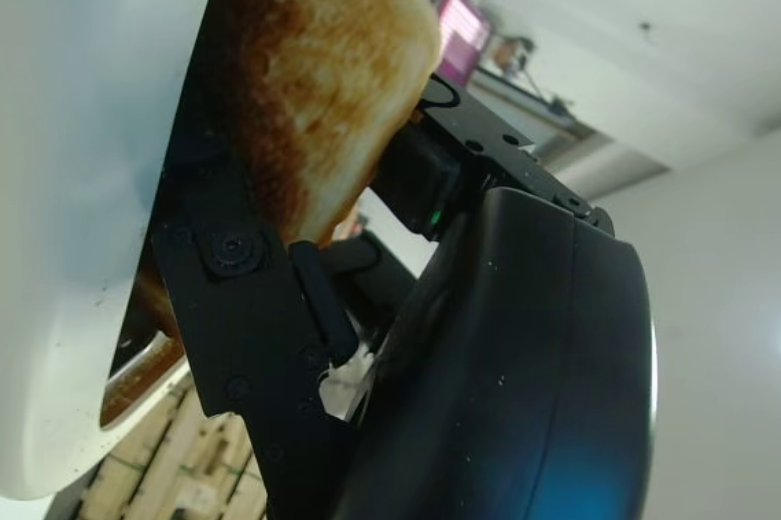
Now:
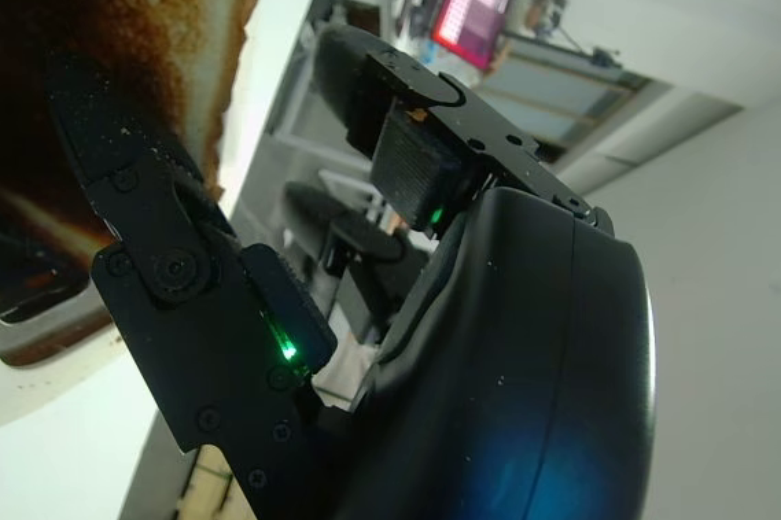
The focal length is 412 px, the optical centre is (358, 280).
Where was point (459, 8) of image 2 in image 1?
[442, 39]
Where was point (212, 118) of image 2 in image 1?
[325, 229]
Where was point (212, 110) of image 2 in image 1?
[327, 223]
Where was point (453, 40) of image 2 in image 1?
hidden
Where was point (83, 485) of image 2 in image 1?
hidden
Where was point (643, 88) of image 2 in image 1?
[587, 137]
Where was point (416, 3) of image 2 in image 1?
hidden
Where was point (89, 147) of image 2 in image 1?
moved
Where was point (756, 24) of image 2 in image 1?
[694, 98]
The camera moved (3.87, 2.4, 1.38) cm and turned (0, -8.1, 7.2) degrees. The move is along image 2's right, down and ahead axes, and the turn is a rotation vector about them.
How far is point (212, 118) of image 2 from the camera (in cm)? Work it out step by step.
Match in image 1: (325, 229)
Lens distortion: small
With the camera's turn undone = (325, 229) rotated by (0, 8.1, -7.2) degrees = (377, 230)
Disparity in x = 377 - 212 = 165 px
Pixels from centre = 377 - 358 = 19 px
Depth = (focal length · move right - pixels from centre · move ahead) / disparity = (412 · 3.87 - 19 · 1.38) / 165 = (1594.44 - 26.22) / 165 = 1568.22 / 165 = 9.5 cm
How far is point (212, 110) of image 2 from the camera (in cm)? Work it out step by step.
Match in image 1: (327, 223)
Lens distortion: small
With the camera's turn undone = (327, 223) rotated by (0, 8.1, -7.2) degrees = (378, 224)
Disparity in x = 378 - 212 = 166 px
Pixels from centre = 378 - 358 = 20 px
Depth = (focal length · move right - pixels from centre · move ahead) / disparity = (412 · 3.87 - 20 · 1.38) / 166 = (1594.44 - 27.6) / 166 = 1566.84 / 166 = 9.4 cm
